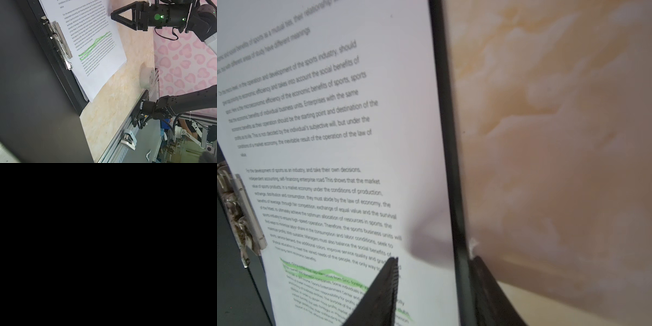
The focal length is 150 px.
1. Left/right offset of the folder @ (61,71) with respect to the end effector?
0.128 m to the left.
2. Left/right offset of the metal clip @ (58,42) with respect to the end effector?
0.126 m to the left.
3. How deep is the metal clip @ (58,42) relative to the fingertips, in the gripper's pointing direction?
Approximately 0.214 m.
4. I want to know how far the folder @ (61,71) is from the camera.
The camera is 0.295 m from the folder @ (61,71).
